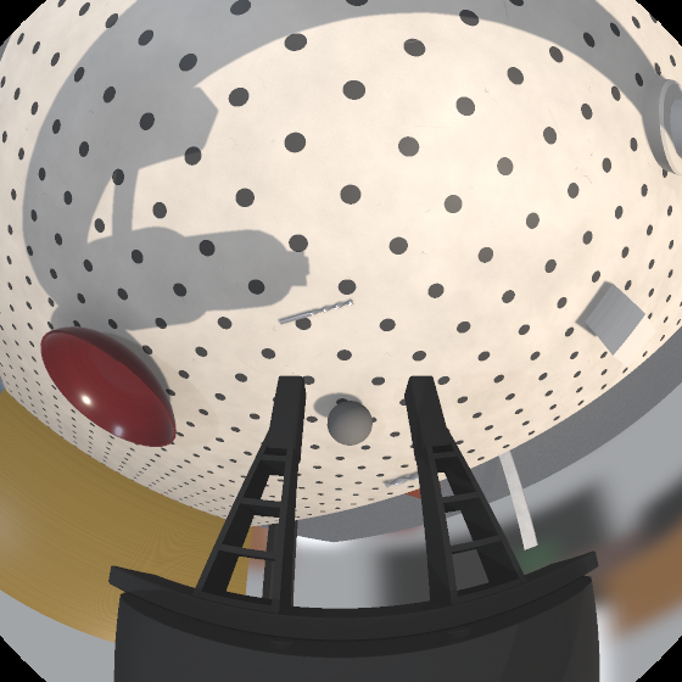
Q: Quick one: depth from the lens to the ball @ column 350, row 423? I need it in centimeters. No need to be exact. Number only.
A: 24
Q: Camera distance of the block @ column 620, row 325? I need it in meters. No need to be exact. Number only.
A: 0.16
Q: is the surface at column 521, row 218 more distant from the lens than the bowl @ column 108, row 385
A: no
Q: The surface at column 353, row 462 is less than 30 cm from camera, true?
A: no
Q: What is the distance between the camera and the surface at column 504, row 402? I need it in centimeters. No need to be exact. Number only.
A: 28
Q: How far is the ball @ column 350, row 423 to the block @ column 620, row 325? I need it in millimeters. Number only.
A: 267
